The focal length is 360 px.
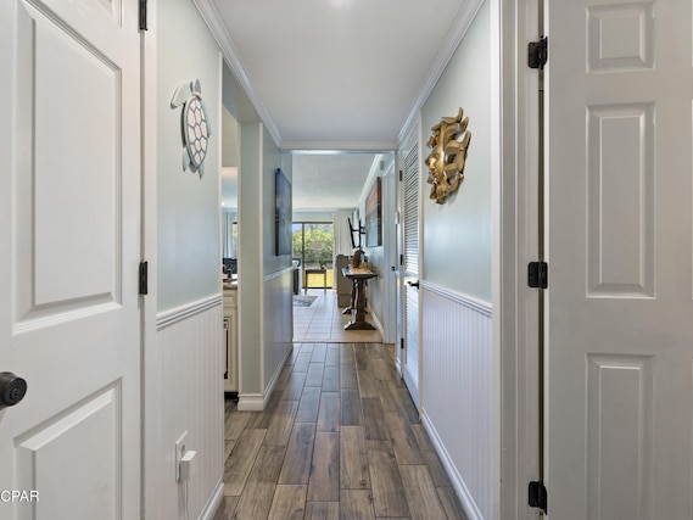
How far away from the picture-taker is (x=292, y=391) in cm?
296

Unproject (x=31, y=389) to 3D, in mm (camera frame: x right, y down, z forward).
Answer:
(-589, 241, 666)

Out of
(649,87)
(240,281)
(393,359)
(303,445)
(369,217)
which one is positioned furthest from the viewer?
(369,217)

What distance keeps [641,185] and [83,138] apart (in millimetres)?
1497

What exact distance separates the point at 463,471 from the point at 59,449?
1.56 m

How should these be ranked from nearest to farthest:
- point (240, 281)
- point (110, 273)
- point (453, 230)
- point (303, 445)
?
point (110, 273), point (453, 230), point (303, 445), point (240, 281)

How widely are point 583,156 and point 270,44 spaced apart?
59.0 inches

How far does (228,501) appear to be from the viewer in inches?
66.0

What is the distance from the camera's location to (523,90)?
1.22 metres

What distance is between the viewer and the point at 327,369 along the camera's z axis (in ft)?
11.5

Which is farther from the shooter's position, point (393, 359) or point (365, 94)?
point (393, 359)

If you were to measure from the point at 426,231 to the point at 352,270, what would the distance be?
3.34 meters

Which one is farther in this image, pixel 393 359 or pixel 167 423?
pixel 393 359

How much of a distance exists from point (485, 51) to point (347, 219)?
8.67 metres

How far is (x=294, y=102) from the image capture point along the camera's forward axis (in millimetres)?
2503

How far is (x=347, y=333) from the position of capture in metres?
5.06

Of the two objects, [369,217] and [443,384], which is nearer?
[443,384]

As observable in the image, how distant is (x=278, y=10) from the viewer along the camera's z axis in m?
1.54

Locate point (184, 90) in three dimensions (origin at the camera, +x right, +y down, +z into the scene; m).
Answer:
(-0.58, -0.61, 1.30)

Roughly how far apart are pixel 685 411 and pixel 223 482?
1874 millimetres

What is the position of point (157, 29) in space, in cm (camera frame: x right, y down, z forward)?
(-60, -73, 114)

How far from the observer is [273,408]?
266 centimetres

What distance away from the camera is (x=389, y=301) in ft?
14.5
